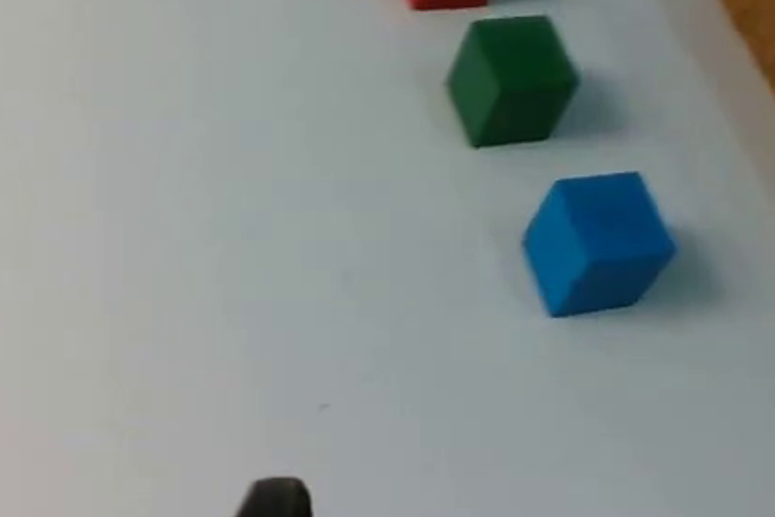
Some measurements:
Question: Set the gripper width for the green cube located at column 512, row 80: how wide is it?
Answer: Around 7.5 centimeters.

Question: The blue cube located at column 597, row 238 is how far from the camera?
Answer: Around 54.6 centimeters.

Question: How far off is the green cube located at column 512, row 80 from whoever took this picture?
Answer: Around 60.0 centimeters.

